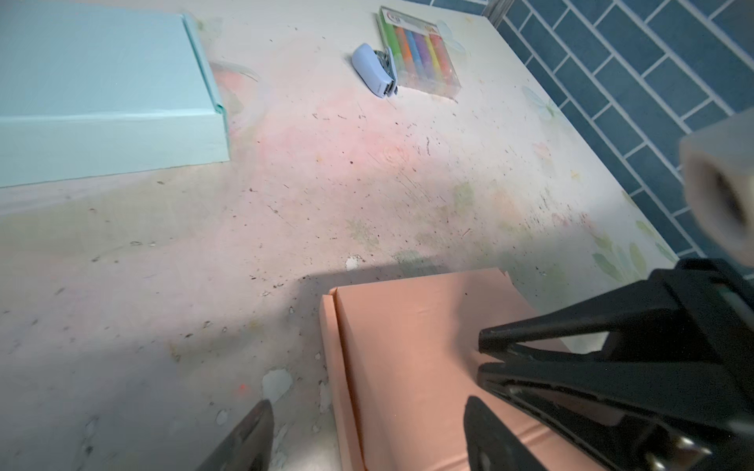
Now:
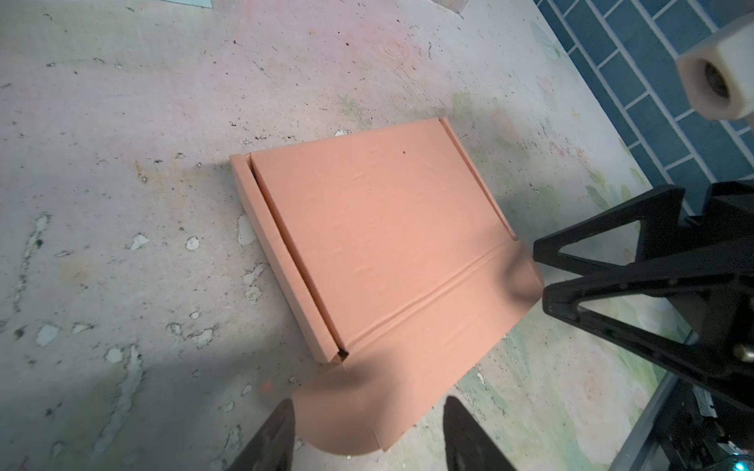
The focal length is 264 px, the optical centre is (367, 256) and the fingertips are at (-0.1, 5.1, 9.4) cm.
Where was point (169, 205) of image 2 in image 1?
[199, 380]
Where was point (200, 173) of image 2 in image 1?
[225, 338]
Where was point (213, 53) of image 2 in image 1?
[232, 207]
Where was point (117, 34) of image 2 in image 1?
[150, 211]
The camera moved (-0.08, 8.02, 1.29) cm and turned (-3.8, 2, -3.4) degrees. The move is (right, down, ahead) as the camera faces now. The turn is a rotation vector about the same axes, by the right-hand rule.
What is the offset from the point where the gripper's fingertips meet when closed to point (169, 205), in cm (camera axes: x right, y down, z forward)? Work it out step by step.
Same point in image 1: (199, 380)
Lens distortion: small, but non-square pixels can throw off triangulation
Estimated depth: about 14.7 cm
Right of the camera = (x - centre x) * depth / focal length = (169 - 367) * 14.7 / 264 = -11.0 cm
Down from the camera = (y - centre y) * depth / focal length = (205 - 256) * 14.7 / 264 = -2.8 cm
From the fingertips = (right, down, depth) - fingertips = (-11.0, -2.8, 14.7) - (-0.1, 5.1, 9.4) = (-10.9, -7.9, 5.3) cm
Would the fingertips close on that exact spot? no
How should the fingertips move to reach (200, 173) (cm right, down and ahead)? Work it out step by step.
Same point in image 1: (225, 338)
Lens distortion: small, but non-square pixels can throw off triangulation
Estimated depth: about 15.9 cm
Right of the camera: about -10.0 cm
Down from the camera: about -4.7 cm
From the fingertips = (right, down, depth) - fingertips = (-10.0, -4.7, 15.9) - (-0.1, 5.1, 9.4) = (-9.9, -9.8, 6.5) cm
Would the fingertips close on that exact spot? no
